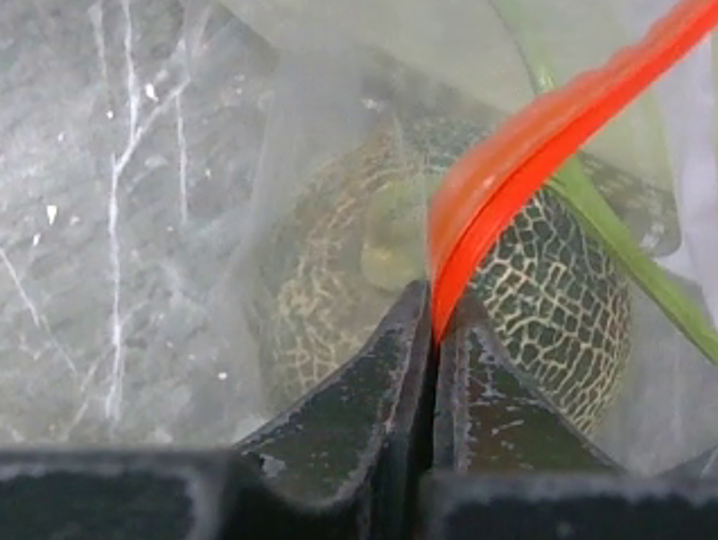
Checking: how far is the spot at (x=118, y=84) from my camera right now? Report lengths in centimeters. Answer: 40.6 centimeters
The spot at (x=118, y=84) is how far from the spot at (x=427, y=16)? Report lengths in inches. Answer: 5.6 inches
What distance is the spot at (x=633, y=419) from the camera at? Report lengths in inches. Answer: 15.8 inches
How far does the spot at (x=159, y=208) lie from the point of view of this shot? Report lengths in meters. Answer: 0.402 meters
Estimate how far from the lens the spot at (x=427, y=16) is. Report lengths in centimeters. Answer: 39.7 centimeters
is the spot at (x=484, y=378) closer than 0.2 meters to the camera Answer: yes
